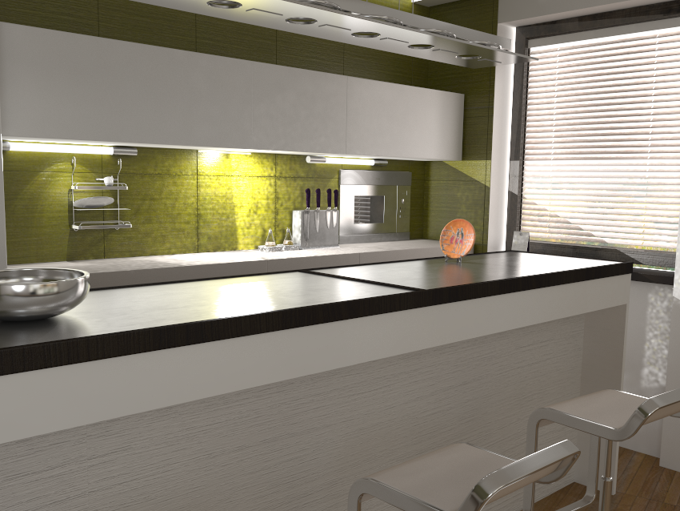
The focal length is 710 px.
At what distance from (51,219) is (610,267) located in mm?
2535

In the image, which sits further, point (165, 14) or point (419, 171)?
point (419, 171)

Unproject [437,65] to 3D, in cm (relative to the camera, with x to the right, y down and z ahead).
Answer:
(66, -129, 487)

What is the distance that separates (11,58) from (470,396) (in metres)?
2.25

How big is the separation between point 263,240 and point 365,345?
206 centimetres

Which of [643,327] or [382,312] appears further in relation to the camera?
[643,327]

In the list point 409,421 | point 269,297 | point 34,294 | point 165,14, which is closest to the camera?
point 34,294

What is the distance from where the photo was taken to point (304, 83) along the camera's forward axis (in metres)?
3.78

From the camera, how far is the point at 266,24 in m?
2.35

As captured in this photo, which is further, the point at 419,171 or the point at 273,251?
the point at 419,171

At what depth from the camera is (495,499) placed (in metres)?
1.64

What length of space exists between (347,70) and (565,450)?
3.20m

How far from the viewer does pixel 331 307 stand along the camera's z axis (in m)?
2.02

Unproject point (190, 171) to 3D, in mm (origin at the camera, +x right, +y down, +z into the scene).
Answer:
(-783, -438, 3738)

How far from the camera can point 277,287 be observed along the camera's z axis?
235 cm

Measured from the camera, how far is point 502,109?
15.2ft

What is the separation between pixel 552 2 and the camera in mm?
4214

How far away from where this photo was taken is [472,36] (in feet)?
9.17

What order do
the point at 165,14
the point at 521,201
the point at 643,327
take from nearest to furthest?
1. the point at 165,14
2. the point at 643,327
3. the point at 521,201

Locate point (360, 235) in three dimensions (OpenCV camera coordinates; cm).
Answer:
(13, -13, 461)

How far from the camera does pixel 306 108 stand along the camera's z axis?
3804 millimetres

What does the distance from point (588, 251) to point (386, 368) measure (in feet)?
7.44

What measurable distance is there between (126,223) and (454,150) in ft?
7.23
